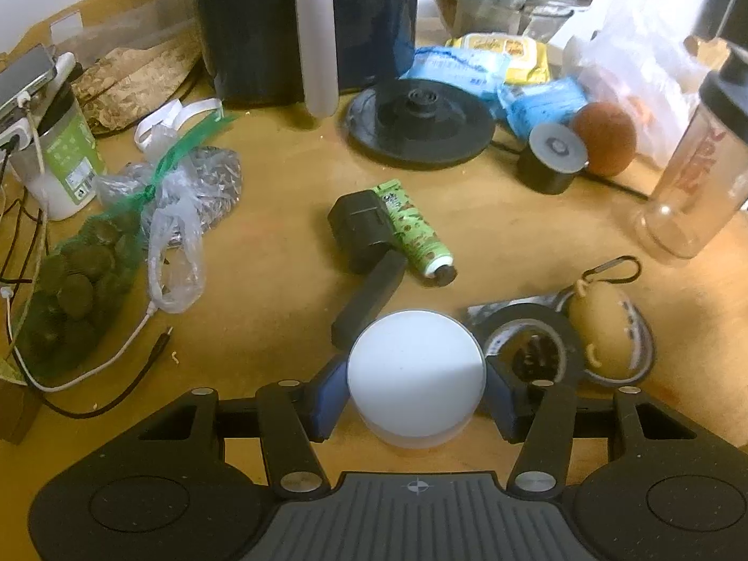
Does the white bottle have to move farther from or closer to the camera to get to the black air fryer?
farther
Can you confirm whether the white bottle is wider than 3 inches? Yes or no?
no
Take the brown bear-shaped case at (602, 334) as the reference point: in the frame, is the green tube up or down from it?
up
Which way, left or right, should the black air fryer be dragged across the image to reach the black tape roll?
right
